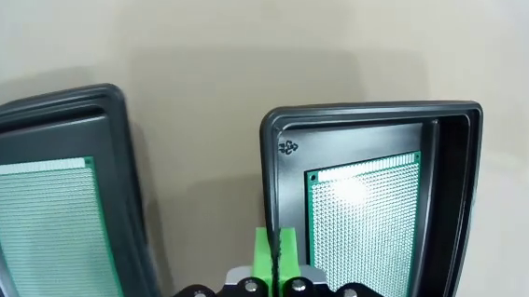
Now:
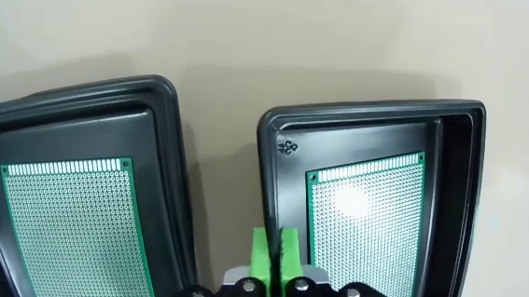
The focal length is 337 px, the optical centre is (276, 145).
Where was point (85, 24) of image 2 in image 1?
[51, 41]
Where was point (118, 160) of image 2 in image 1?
[82, 159]
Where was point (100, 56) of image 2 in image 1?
[64, 68]
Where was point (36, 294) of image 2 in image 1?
[16, 285]
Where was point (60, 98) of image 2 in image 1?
[30, 105]
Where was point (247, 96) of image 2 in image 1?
[192, 98]
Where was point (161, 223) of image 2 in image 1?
[121, 214]
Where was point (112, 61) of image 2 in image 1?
[75, 73]
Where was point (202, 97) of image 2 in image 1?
[153, 101]
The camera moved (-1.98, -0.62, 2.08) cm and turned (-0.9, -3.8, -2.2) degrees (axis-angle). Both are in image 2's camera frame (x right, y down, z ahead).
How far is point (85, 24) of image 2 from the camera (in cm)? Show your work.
Same point in image 1: (51, 41)
Lens distortion: too large to triangulate
Depth by eye ~ 14.1 cm
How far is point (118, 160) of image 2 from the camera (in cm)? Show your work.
Same point in image 1: (82, 159)
Lens distortion: too large to triangulate
Depth by eye ~ 15.3 cm
